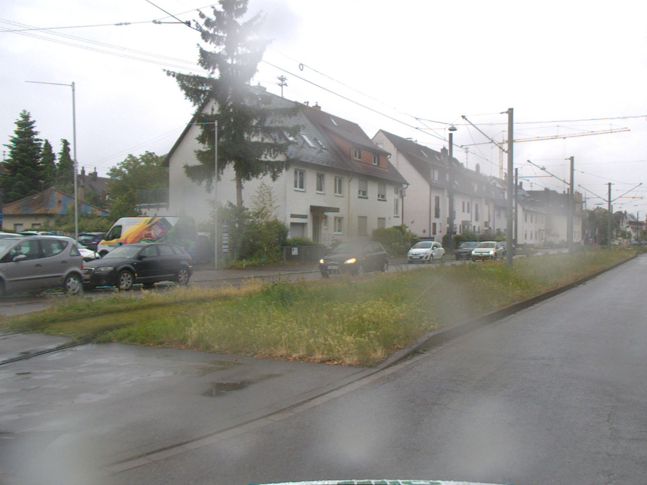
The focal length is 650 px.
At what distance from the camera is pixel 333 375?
23.2ft

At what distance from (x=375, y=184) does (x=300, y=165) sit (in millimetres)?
12468

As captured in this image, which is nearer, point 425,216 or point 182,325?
point 182,325

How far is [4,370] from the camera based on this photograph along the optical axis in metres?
7.36

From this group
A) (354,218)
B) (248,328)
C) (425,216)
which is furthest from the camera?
(425,216)

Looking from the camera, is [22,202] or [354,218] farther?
[22,202]

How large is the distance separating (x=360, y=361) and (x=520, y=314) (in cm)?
615

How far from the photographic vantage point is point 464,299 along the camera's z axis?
13.4 meters

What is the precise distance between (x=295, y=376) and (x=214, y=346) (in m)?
1.29

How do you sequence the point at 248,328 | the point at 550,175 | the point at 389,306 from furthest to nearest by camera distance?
the point at 550,175
the point at 389,306
the point at 248,328

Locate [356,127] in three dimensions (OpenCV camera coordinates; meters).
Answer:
(3.10, -10.50, 62.18)

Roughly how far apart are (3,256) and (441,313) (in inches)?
469

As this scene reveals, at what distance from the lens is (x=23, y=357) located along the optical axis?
8121 mm

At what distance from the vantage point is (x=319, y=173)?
46.8m

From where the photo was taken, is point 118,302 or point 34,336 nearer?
point 34,336

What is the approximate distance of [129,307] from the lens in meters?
13.0

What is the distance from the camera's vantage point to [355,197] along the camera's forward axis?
51833 mm

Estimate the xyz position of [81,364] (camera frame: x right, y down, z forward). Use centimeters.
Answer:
(-283, 136, 778)

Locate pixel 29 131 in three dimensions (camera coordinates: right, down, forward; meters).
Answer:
(-27.79, -10.00, 63.17)

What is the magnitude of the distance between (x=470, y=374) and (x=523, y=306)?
24.2 ft

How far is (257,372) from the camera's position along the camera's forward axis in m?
7.44

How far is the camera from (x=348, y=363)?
7665mm

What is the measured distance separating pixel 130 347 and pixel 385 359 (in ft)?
12.5
